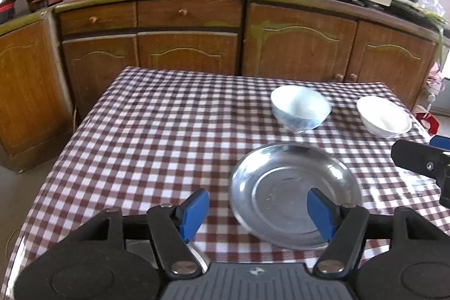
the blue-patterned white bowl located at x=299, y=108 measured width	13.0 centimeters
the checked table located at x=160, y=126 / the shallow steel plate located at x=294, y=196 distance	31.1 centimeters
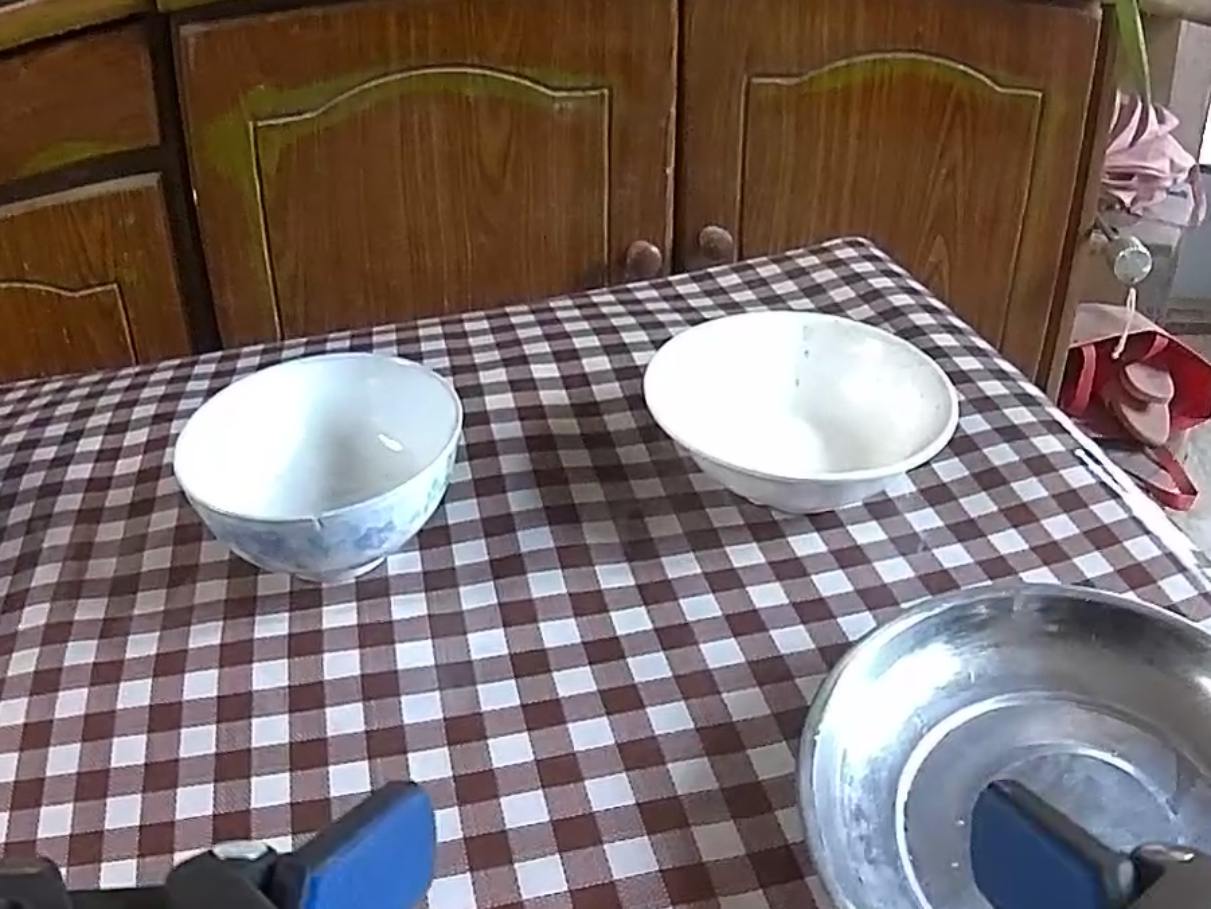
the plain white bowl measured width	14.7 centimeters
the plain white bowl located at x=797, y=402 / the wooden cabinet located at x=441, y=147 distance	35.7 centimeters
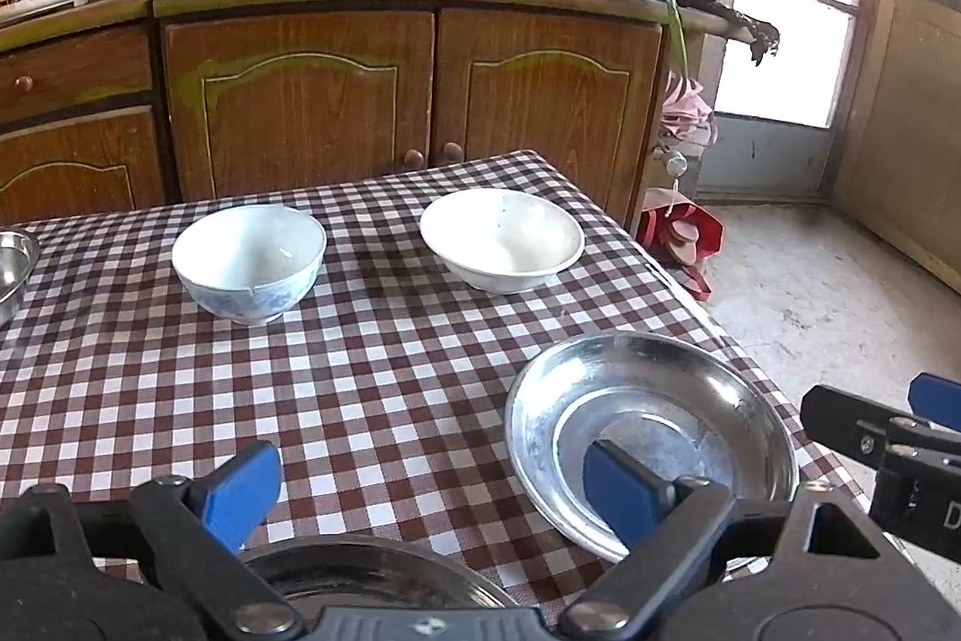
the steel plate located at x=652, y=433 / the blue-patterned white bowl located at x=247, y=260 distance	36.6 centimeters
